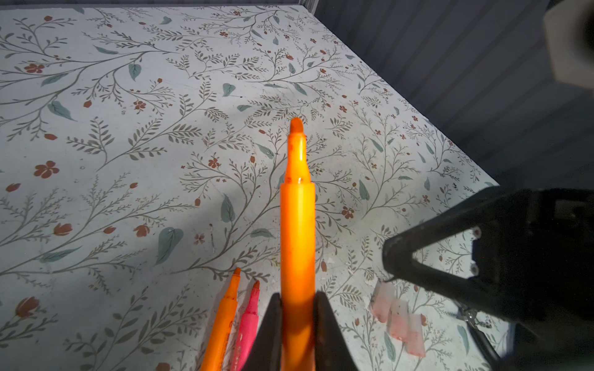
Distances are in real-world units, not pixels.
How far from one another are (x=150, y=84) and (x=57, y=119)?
0.100m

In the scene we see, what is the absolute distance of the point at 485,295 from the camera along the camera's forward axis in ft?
0.363

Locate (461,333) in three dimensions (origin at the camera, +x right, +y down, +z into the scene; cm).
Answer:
(19.9, 16.8, 25.2)

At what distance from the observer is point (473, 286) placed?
11.3 cm

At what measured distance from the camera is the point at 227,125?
0.285 meters

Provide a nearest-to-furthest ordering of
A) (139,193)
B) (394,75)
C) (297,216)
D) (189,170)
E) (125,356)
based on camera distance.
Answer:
1. (297,216)
2. (125,356)
3. (139,193)
4. (189,170)
5. (394,75)

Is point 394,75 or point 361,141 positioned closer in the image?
point 361,141

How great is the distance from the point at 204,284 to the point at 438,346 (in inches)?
10.28

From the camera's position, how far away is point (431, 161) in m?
0.413

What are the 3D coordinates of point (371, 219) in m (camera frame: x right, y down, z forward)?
(0.103, 0.045, 0.290)

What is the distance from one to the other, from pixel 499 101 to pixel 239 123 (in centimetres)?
54.5

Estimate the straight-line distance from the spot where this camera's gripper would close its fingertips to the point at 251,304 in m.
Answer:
0.110

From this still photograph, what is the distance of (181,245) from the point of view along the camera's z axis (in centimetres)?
19.7

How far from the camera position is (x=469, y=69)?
45.7 centimetres

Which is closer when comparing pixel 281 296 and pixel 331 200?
pixel 281 296

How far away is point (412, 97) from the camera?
0.555 m

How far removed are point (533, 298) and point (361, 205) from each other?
0.194 meters

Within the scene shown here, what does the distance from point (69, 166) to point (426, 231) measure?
0.982 feet

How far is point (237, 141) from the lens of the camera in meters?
0.278

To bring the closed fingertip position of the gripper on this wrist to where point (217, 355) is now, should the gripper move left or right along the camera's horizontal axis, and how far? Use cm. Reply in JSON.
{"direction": "left", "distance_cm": 6.0}

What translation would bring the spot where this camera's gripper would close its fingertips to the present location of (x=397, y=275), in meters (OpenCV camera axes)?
(0.053, -0.007, 0.015)

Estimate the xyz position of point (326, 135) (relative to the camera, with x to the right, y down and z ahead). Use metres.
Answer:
(0.047, -0.076, 0.344)

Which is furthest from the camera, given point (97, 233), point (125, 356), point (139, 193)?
point (139, 193)

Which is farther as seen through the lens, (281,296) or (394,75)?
(394,75)

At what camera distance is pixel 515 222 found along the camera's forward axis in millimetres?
109

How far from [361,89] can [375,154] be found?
0.173 meters

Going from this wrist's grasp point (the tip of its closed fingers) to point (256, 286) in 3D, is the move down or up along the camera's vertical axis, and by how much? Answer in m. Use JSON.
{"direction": "down", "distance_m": 0.038}
